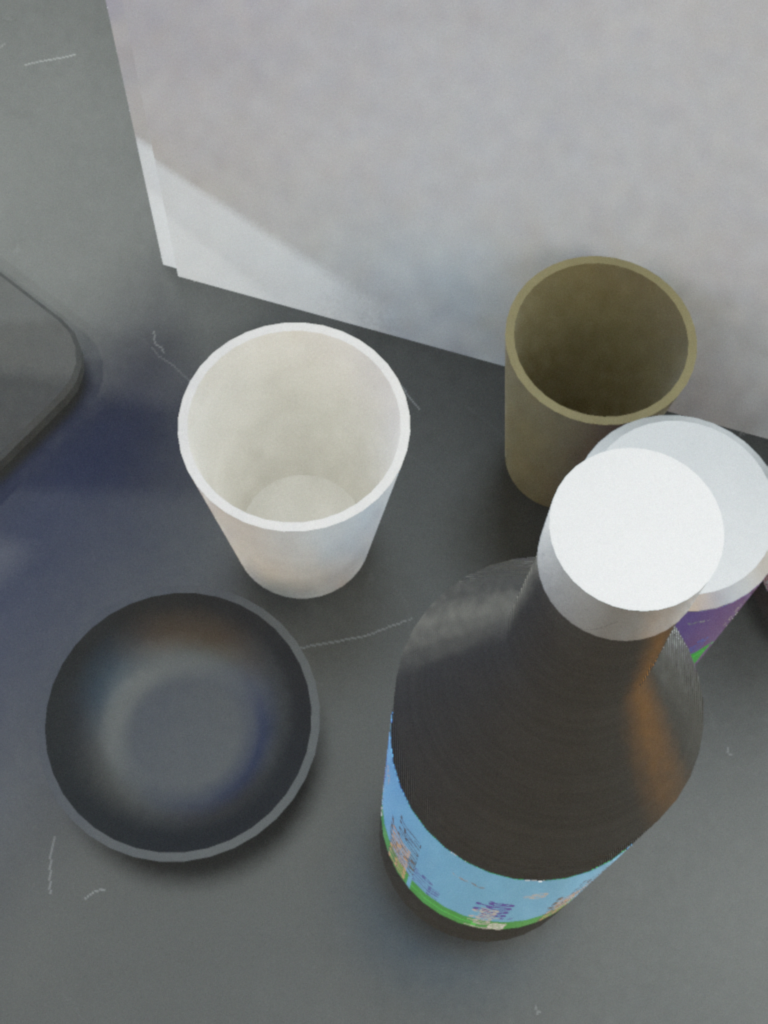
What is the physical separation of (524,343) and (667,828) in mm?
185

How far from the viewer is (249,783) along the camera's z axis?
20.61 inches

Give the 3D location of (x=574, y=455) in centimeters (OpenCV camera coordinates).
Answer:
(6.8, -2.0, 51.2)

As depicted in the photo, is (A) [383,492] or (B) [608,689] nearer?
(B) [608,689]

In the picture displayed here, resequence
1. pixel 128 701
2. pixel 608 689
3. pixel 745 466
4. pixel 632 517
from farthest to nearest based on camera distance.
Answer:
pixel 128 701, pixel 745 466, pixel 608 689, pixel 632 517

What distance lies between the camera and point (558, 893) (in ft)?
1.324

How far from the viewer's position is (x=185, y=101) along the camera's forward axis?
49.8 centimetres

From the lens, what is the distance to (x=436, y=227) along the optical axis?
522 mm

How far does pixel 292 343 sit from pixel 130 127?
20.1 centimetres

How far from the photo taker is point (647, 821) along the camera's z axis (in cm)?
33.9

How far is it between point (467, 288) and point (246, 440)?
0.340 feet

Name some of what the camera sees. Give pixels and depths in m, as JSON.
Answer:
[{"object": "cup", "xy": [295, 451], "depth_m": 0.557}]

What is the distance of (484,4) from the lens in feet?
1.355

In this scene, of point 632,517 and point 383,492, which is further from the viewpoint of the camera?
point 383,492

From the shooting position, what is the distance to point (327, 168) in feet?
1.669

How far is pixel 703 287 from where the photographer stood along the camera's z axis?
506 millimetres

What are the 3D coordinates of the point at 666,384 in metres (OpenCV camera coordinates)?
(0.101, -0.046, 0.513)

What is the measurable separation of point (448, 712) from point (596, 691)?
5.0cm
